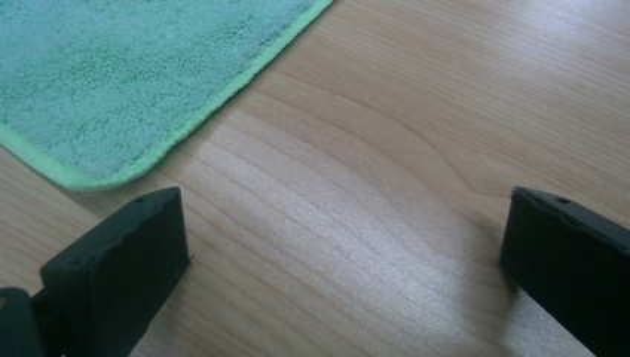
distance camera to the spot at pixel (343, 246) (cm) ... 10
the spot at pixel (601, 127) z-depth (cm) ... 12
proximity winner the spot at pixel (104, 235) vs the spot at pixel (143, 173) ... spot at pixel (104, 235)
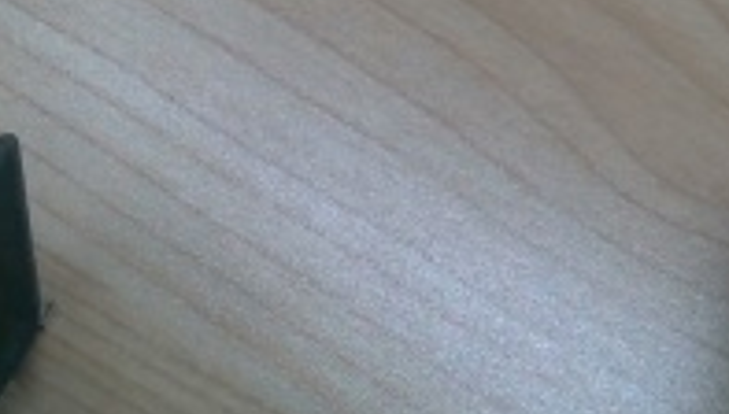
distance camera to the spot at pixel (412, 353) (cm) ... 10
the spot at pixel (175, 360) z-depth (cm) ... 10
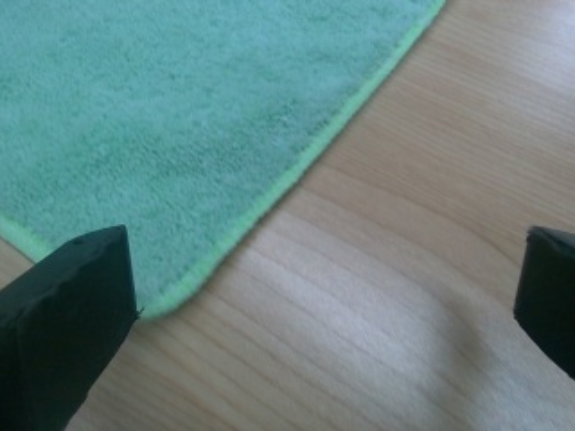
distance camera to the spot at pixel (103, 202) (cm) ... 13
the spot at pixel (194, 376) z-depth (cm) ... 11
